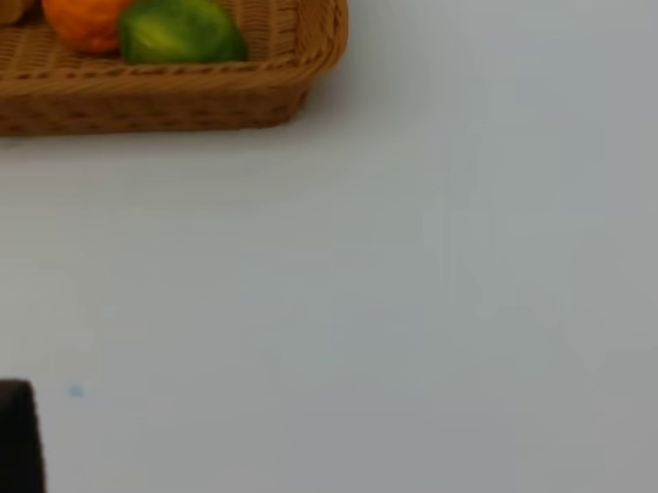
The tan basket near (116,105), left or right of the fingertips, and how much?
a. right by 12.8 centimetres
b. left by 12.8 centimetres
b
What advance is still needed to bring the fingertips level with the tan basket near (116,105)?
a. 39.3 centimetres
b. 22.7 centimetres
c. 13.0 centimetres
a
